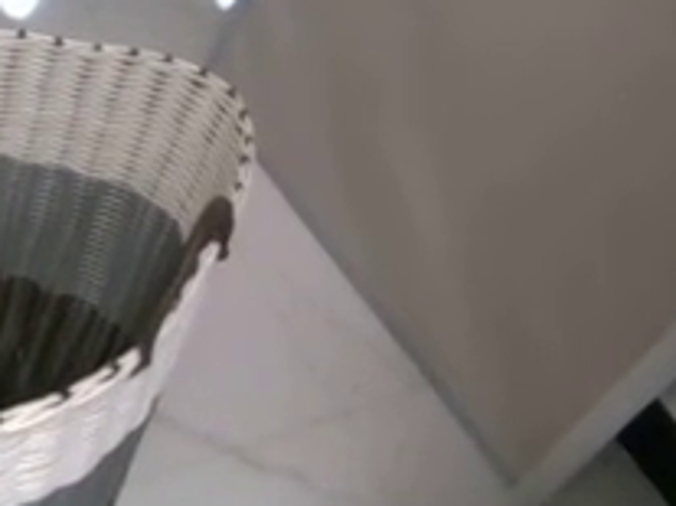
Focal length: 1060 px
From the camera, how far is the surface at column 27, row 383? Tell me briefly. 1.06 meters or so.
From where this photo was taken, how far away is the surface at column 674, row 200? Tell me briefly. Estimated at 1.15 meters.
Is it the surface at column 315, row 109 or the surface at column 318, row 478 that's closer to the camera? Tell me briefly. Going with the surface at column 318, row 478.
